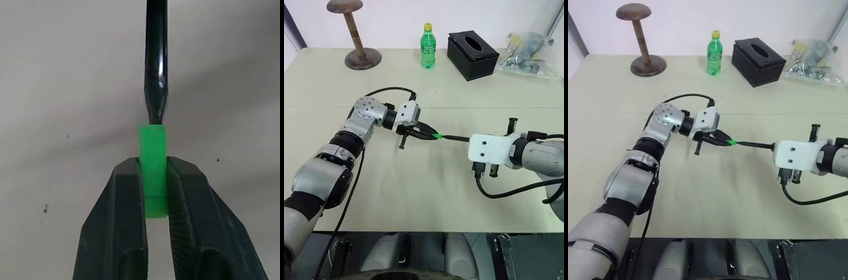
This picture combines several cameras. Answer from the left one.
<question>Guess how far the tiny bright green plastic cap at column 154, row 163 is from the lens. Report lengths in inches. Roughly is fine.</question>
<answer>4 inches.</answer>
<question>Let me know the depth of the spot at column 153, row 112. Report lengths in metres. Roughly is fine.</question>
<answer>0.11 metres.</answer>
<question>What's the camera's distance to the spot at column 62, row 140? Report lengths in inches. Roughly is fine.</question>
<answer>9 inches.</answer>
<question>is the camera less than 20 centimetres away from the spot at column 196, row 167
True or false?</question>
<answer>True.</answer>
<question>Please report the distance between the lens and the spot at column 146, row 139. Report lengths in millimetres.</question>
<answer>98 millimetres.</answer>
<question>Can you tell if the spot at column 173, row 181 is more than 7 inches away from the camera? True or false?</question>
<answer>False.</answer>
